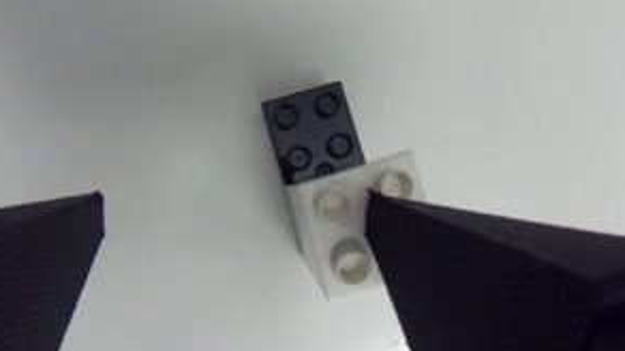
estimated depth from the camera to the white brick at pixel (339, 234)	0.121m
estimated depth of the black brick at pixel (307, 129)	0.180m
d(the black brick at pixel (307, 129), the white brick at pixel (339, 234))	0.068m
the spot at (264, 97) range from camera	0.198m
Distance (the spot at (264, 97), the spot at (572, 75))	0.144m
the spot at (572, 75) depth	0.203m
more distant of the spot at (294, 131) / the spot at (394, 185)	the spot at (294, 131)
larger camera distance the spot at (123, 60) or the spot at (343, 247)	the spot at (123, 60)
